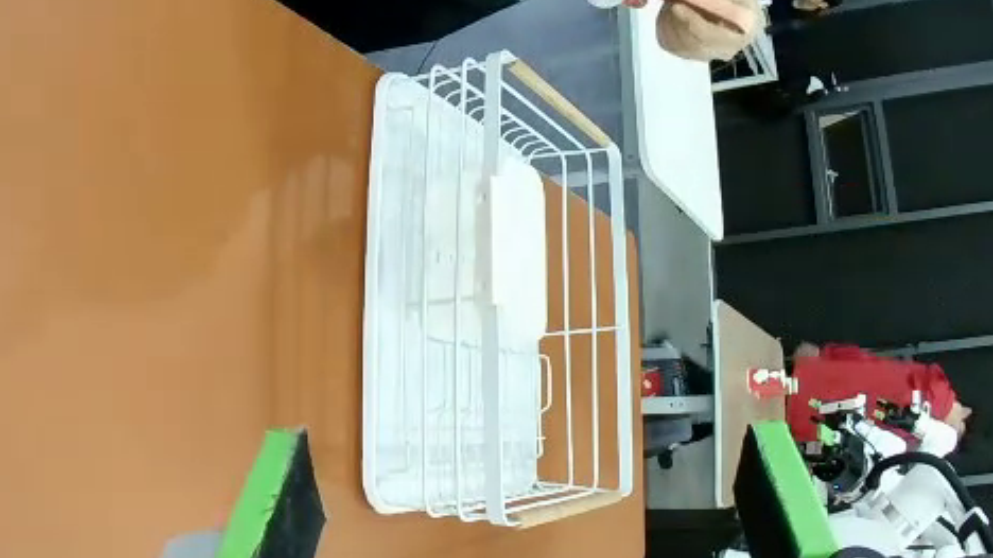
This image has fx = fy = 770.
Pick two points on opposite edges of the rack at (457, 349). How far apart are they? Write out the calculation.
Real size ≈ 39.6 cm
Opposite edges: (498, 54), (498, 522)
Size in the image = 522 - 54 = 468 px
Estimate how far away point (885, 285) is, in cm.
483.8
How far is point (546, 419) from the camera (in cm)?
95.3
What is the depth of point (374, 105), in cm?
72.9
